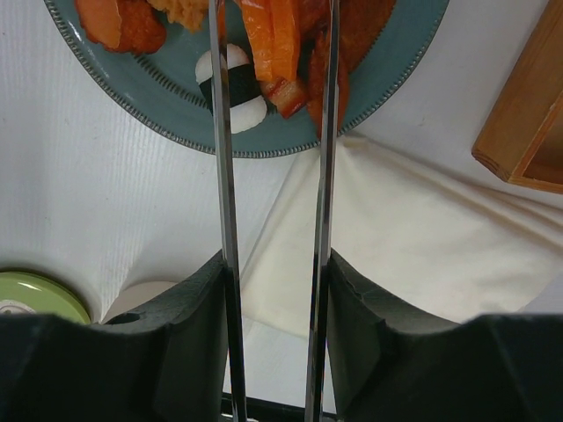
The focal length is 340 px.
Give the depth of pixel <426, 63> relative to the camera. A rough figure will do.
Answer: Roughly 0.22 m from the viewpoint.
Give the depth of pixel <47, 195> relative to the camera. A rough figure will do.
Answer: Roughly 0.27 m from the viewpoint.
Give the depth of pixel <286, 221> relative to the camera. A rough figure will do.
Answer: Roughly 0.26 m from the viewpoint.
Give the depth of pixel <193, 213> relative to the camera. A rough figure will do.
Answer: Roughly 0.28 m from the viewpoint.
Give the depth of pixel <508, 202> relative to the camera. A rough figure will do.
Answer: Roughly 0.27 m from the viewpoint.
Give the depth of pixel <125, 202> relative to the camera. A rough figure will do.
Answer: Roughly 0.27 m from the viewpoint.
